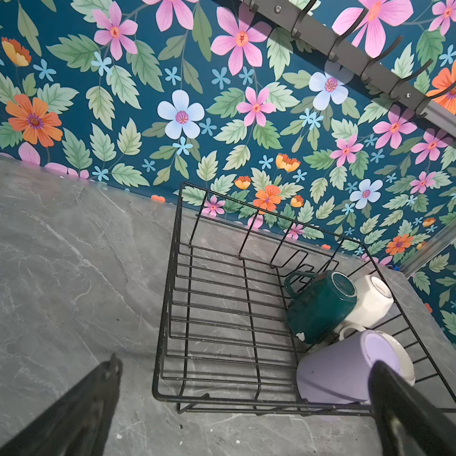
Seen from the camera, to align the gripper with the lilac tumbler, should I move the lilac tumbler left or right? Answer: Left.
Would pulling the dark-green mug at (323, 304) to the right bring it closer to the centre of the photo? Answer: No.
